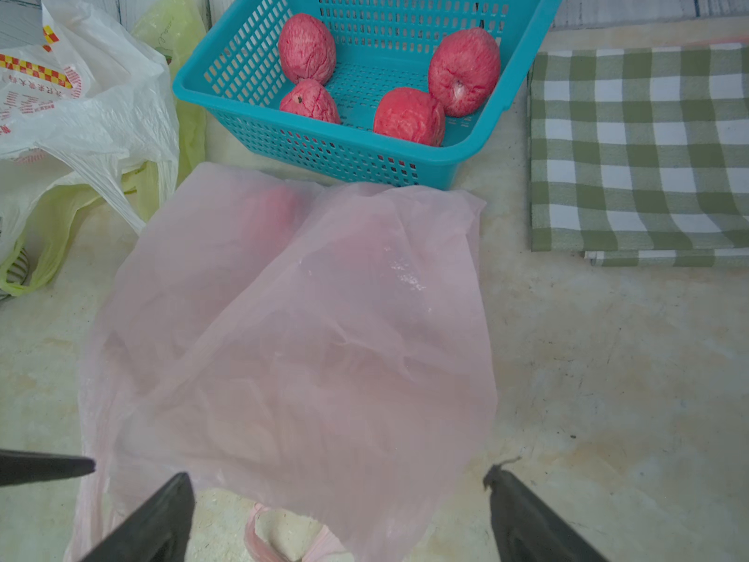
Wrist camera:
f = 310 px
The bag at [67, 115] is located forty-four centimetres from the end effector's fingertips.
